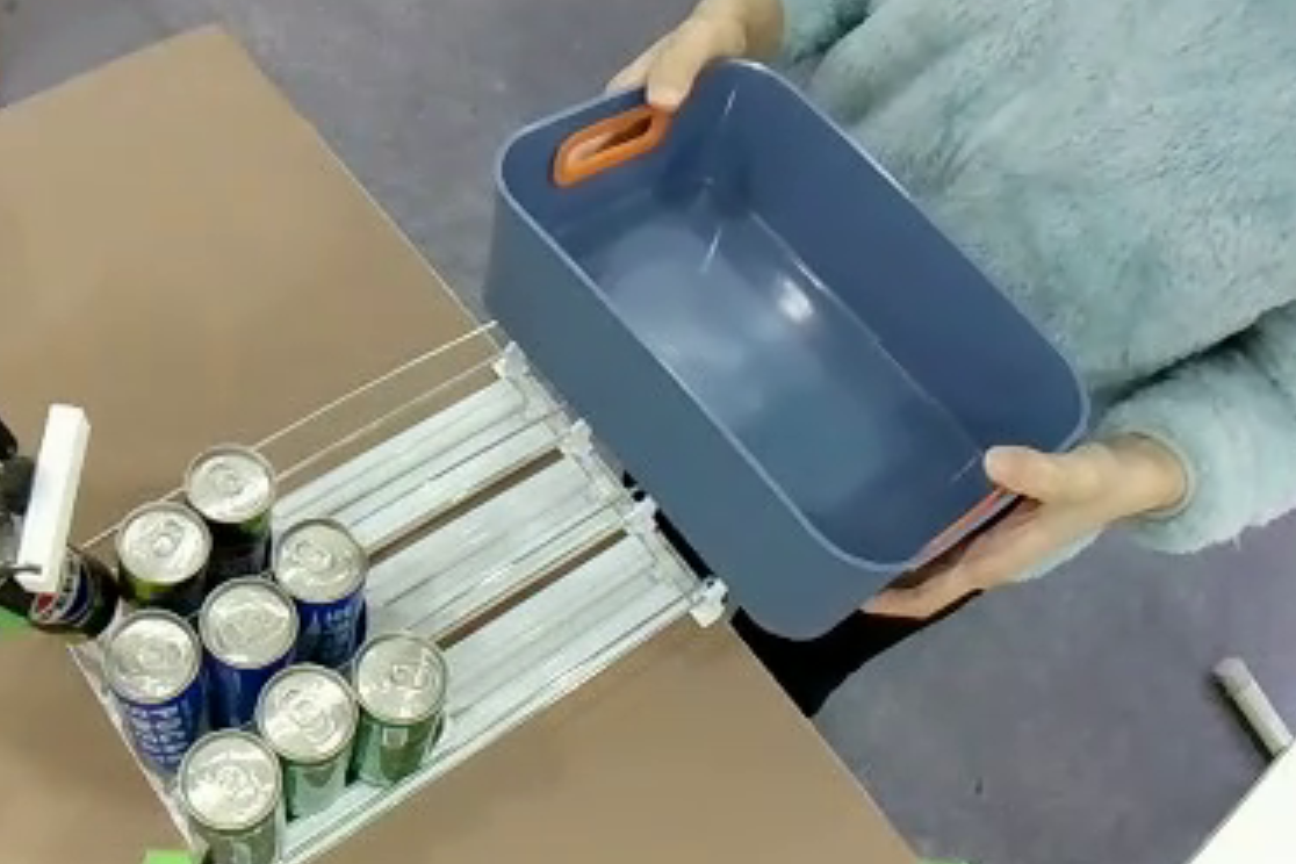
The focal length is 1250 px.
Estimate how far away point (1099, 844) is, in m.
1.81
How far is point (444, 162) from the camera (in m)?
2.18
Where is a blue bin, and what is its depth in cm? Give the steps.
Position in the image: (768, 353)
Endpoints: (569, 108), (951, 538)
Apparent size = sqrt((951 - 569)**2 + (538 - 108)**2) = 575 px
Physical size ~ 30.3 cm
Distance = focal length * physical size / apparent size = 1250 * 30.3 / 575 = 65.9 cm
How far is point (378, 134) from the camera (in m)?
2.18
